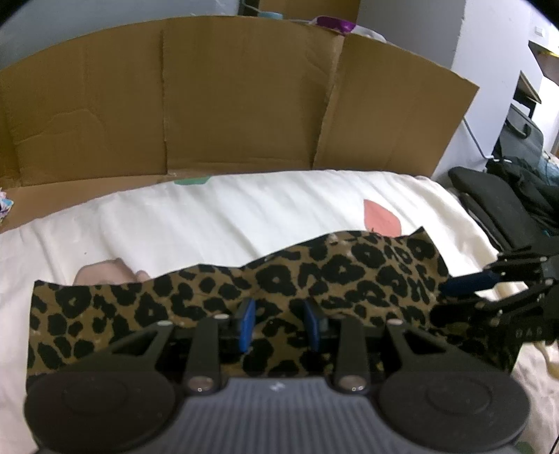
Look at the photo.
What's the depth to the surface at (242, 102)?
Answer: 266 mm.
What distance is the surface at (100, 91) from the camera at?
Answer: 216 mm.
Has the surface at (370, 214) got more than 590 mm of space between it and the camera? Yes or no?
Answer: No.
